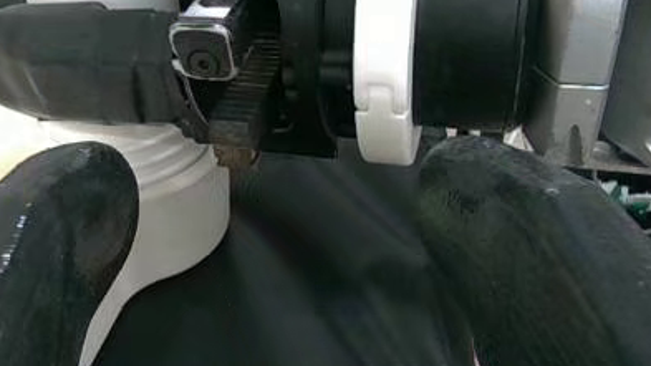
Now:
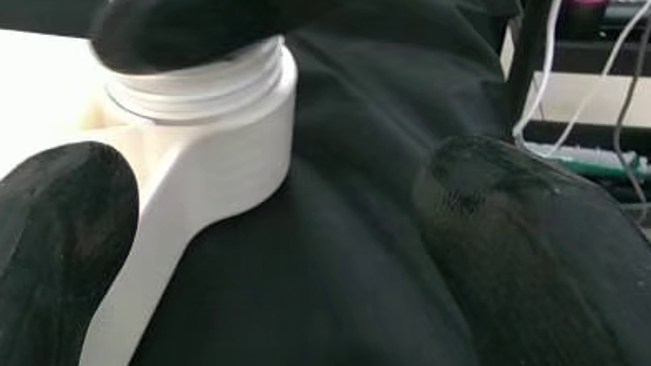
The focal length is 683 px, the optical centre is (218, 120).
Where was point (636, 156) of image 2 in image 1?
[618, 185]
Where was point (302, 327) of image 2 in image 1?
out of view
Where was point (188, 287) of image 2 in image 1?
[120, 353]
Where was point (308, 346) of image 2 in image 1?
out of view
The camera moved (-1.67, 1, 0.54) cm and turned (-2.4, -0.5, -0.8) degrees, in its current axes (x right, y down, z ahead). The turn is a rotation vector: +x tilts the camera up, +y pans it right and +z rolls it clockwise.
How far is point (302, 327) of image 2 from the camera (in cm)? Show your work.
Same point in image 1: out of view, so can't triangulate
Depth by eye ≈ 16.1 cm
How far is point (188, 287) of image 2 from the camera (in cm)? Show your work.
Same point in image 1: (120, 353)
Lens distortion: small
With the camera's turn undone = (120, 353) rotated by (2.4, 0.5, 0.8) degrees = (124, 320)
Shift in x = 124 - 188 = -64 px
Pixels from centre = 124 - 218 = -94 px
Depth = (focal length × move right - pixels from centre × move ahead) / shift = (683 × (-1.67) - (-94) × 0.54) / (-64) = (-1140.61 - (-50.76)) / (-64) = -1089.85 / (-64) = 17.0 cm
